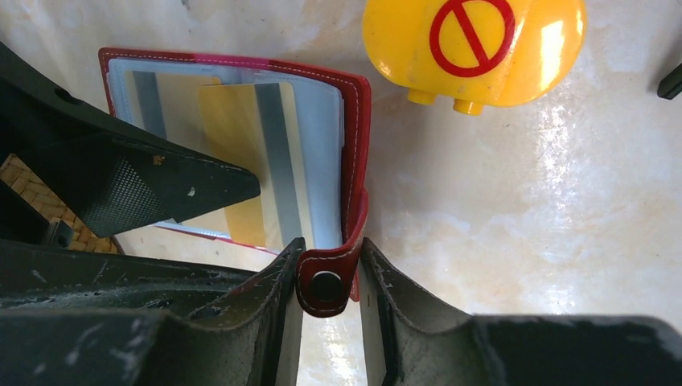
distance, fingertips to the red sign @ (486,60) = 9.0 centimetres
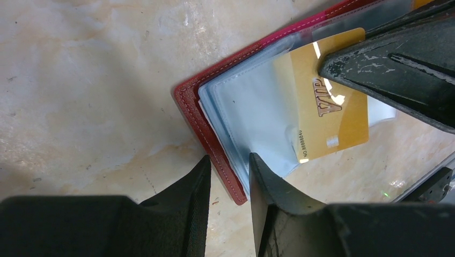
distance, fingertips to the gold card @ (332,115) = 7.4 centimetres
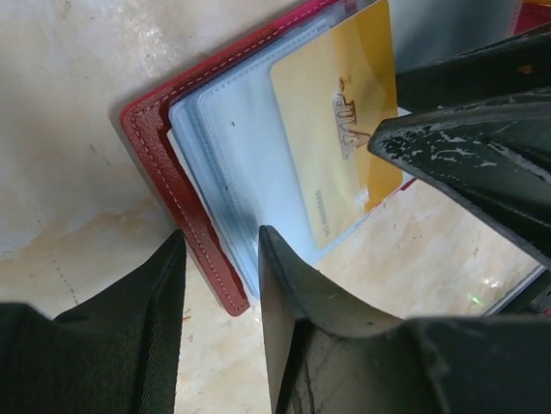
distance, fingertips to the gold card @ (333,79) = 6.6 centimetres
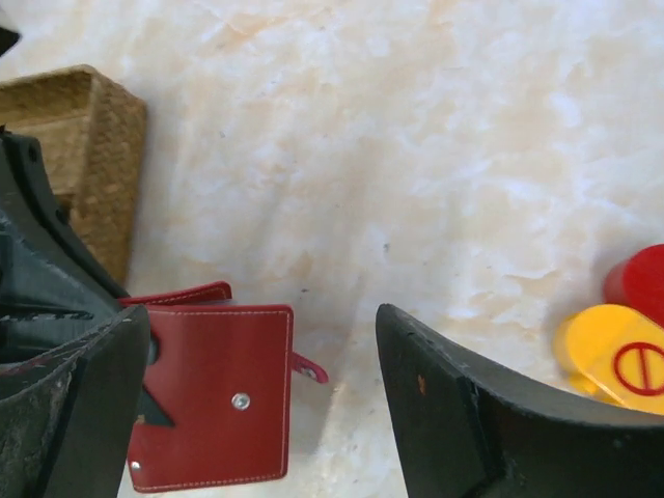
distance, fingertips to the red cover @ (227,358) = 7.8 centimetres
